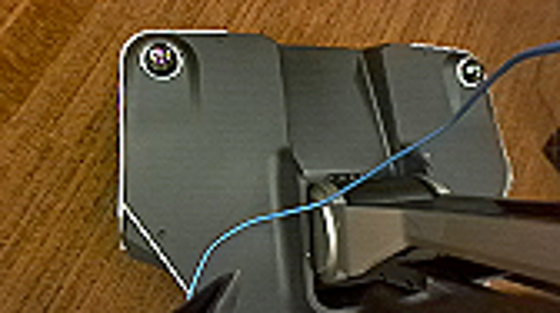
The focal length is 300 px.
For the surface at [365, 161] versus the surface at [5, 38], the deeper object is the surface at [5, 38].
Measured from the camera, the surface at [215, 128] is 42.2 cm away.
The surface at [5, 38] and the surface at [198, 94] are 49.0 cm apart.
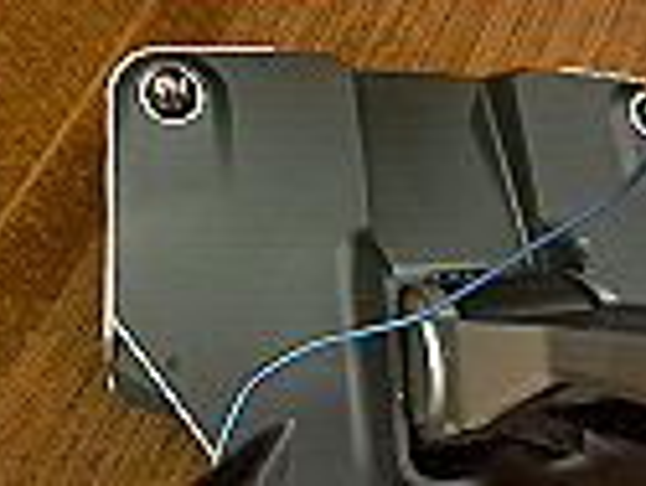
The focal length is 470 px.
For the surface at [555, 105] versus the surface at [297, 297], the deeper object is the surface at [555, 105].
Measured from the camera, the surface at [586, 188] is 51.6 cm away.
The surface at [586, 188] and the surface at [571, 116] are 8.8 cm apart.
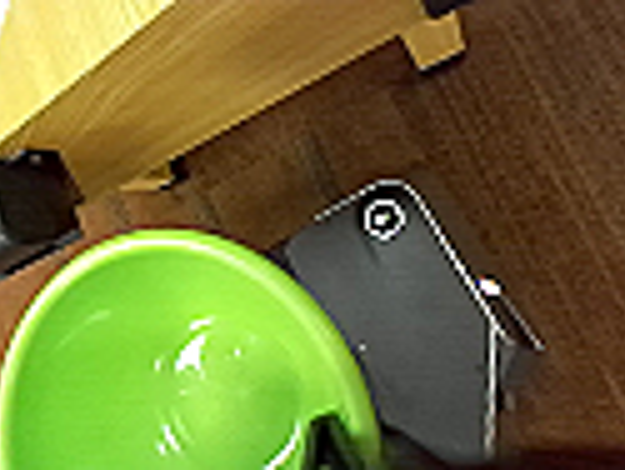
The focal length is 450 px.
For the surface at [487, 42] versus the surface at [442, 407], the deeper object is the surface at [487, 42].
Measured from the camera, the surface at [307, 197] is 102.0 cm away.
The surface at [487, 42] and the surface at [477, 397] are 62.0 cm apart.
